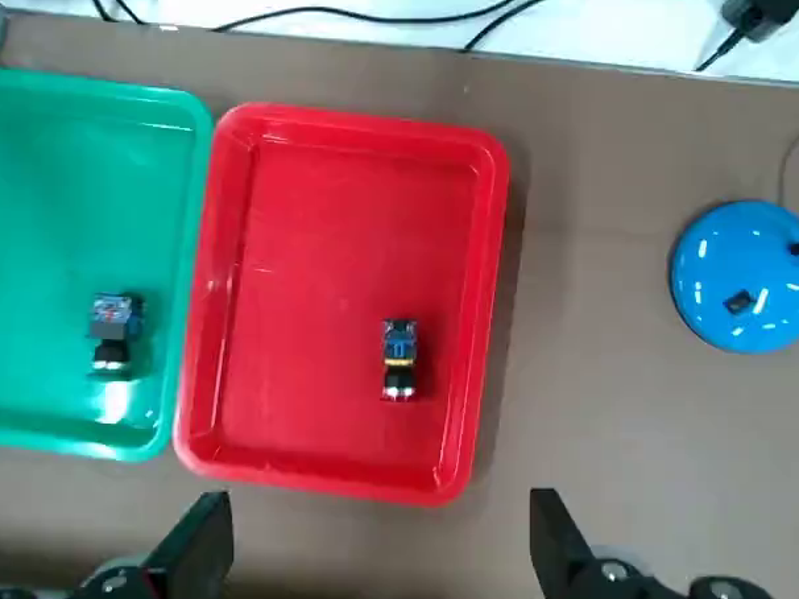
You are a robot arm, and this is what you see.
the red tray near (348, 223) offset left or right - 0.053m to the left
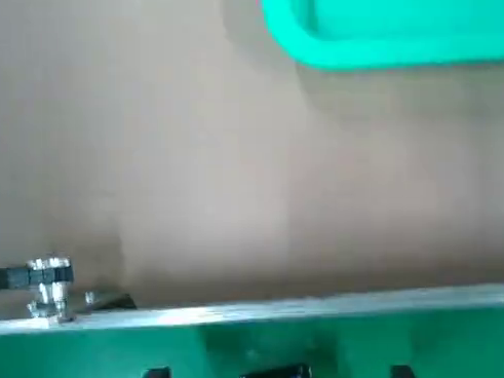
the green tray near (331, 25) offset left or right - 0.023m to the right
